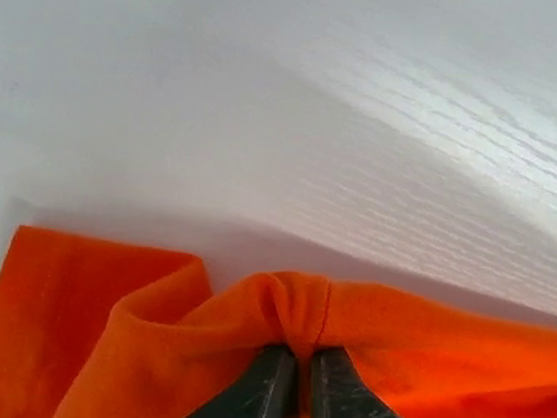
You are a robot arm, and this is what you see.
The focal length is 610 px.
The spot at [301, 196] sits 20cm from the camera.
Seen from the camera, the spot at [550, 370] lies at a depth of 18cm.
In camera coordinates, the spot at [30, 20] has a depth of 19cm.
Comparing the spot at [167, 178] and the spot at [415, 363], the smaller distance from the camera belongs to the spot at [415, 363].
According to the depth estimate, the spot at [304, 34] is 19cm from the camera.
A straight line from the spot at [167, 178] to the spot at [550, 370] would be 13cm long.
